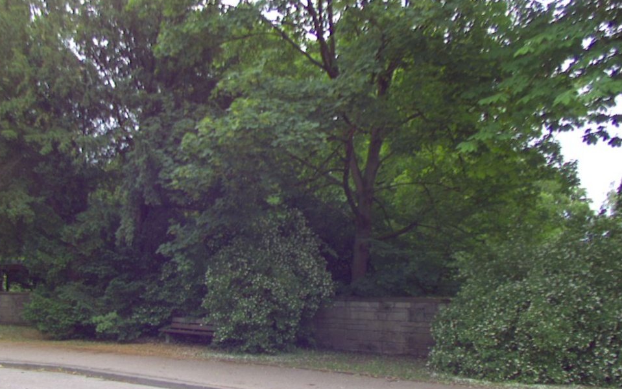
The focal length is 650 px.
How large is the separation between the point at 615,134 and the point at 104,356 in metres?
10.2

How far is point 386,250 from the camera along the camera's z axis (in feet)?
52.1

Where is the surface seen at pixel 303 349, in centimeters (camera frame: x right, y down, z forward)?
(-16, 362, 1559)

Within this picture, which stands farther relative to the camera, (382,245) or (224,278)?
(382,245)

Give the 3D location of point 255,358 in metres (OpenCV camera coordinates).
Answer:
(-1.14, 3.36, 13.51)

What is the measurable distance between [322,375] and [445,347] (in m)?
2.36

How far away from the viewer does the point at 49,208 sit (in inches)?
645

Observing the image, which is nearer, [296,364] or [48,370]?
[48,370]

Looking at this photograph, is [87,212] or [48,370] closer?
[48,370]

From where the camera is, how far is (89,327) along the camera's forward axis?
1626 centimetres

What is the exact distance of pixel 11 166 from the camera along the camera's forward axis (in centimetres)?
1885

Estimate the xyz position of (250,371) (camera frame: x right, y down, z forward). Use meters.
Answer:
(-1.08, 3.16, 11.71)

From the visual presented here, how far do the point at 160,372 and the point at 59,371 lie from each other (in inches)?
74.1

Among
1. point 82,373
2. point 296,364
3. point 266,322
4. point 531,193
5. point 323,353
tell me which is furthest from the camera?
point 531,193

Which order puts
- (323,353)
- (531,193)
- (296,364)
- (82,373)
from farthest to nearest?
(531,193) > (323,353) > (296,364) > (82,373)

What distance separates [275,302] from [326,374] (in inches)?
102

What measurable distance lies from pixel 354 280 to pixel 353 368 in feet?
14.4

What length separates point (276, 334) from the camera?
13959 millimetres

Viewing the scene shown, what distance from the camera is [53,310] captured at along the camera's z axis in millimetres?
15987

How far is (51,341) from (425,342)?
32.3ft

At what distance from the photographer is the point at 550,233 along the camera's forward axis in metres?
12.7

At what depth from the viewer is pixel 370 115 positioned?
1329 centimetres

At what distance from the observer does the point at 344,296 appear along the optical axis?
17.8 meters
